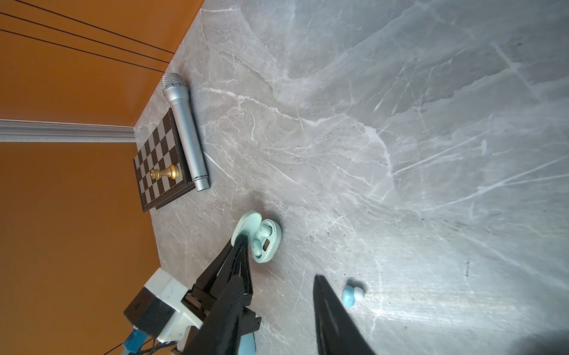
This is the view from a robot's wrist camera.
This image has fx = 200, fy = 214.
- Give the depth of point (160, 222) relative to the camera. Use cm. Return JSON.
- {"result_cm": 61.8}
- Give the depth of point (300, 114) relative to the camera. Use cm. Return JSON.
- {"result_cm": 25.7}
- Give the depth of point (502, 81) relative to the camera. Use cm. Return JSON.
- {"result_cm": 14.4}
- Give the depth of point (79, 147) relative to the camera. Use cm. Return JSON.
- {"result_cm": 64.5}
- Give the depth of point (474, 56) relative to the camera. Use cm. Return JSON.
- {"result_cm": 15.2}
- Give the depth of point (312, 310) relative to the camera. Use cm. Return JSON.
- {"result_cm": 27.2}
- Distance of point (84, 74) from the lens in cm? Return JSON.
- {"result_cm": 47.1}
